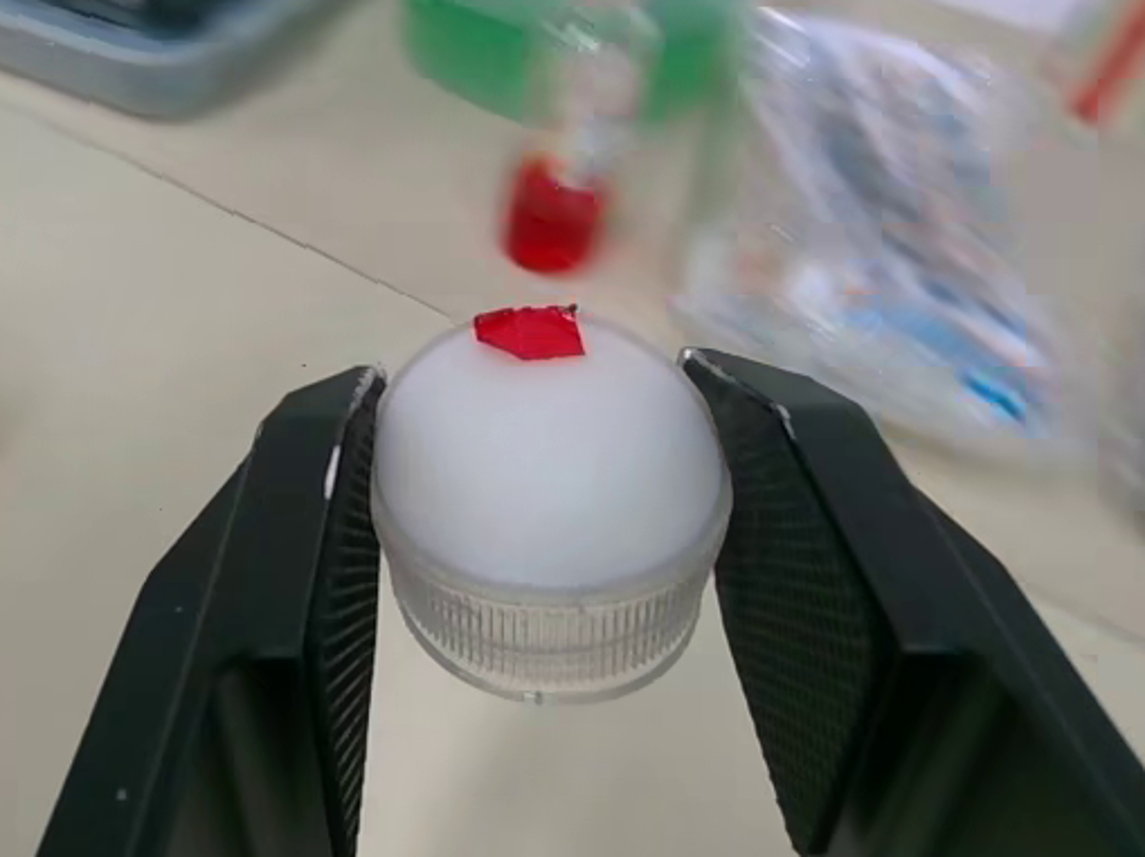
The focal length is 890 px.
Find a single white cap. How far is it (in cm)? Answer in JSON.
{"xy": [550, 502], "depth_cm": 7.8}
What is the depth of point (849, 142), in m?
0.33
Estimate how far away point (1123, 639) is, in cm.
24.4
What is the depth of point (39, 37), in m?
0.36
